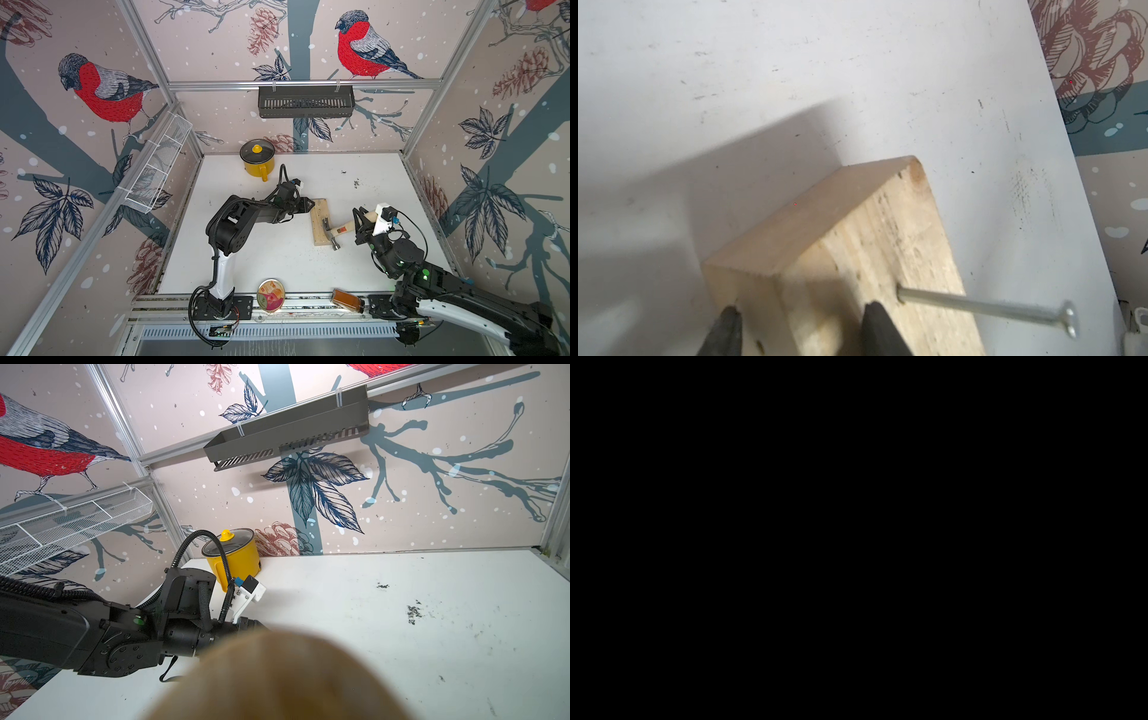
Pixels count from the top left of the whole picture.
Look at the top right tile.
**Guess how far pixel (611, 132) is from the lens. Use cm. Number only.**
9

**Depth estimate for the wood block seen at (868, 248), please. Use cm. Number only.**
11

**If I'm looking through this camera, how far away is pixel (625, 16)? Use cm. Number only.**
9

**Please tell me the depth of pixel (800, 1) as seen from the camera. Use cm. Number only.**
15

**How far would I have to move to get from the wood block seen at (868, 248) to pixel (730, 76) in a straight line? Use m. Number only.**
0.07

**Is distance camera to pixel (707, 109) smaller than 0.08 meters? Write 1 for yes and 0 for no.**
0

